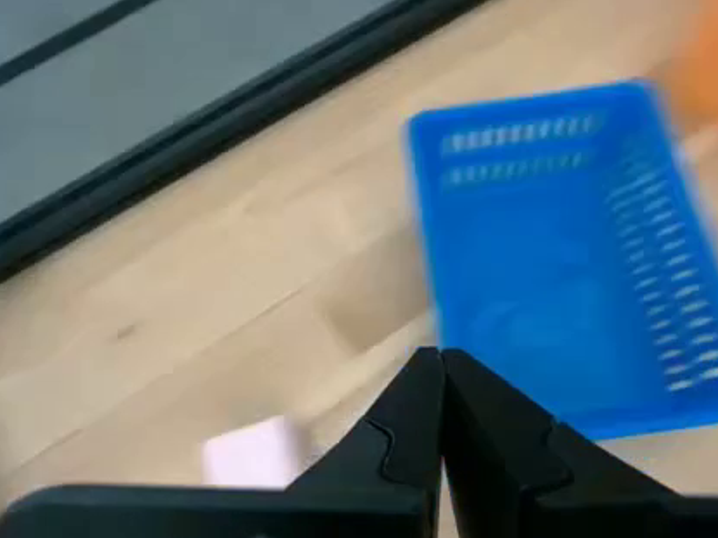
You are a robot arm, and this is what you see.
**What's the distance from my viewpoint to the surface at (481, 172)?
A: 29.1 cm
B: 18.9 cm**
A

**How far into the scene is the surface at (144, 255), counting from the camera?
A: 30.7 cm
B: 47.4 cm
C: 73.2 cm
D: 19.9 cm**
A

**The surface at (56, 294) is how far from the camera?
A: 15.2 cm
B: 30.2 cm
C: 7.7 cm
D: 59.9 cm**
B

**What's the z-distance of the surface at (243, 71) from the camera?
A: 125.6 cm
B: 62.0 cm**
A

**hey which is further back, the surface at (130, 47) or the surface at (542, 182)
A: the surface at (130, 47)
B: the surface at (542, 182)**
A

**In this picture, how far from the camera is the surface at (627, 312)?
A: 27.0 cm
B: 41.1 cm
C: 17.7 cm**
A

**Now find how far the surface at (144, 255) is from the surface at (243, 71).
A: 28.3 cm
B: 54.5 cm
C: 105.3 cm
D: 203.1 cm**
C

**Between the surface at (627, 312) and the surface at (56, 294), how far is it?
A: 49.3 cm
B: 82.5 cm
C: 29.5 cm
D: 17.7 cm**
C

